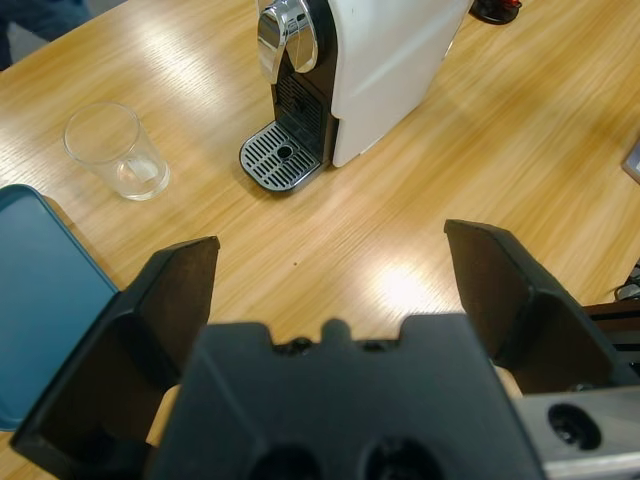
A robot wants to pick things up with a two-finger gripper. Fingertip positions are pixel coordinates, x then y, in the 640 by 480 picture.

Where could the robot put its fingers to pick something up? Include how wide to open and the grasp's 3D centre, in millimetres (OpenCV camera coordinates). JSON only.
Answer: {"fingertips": [[78, 174], [152, 125]], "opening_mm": 90, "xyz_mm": [-221, -116, 311]}

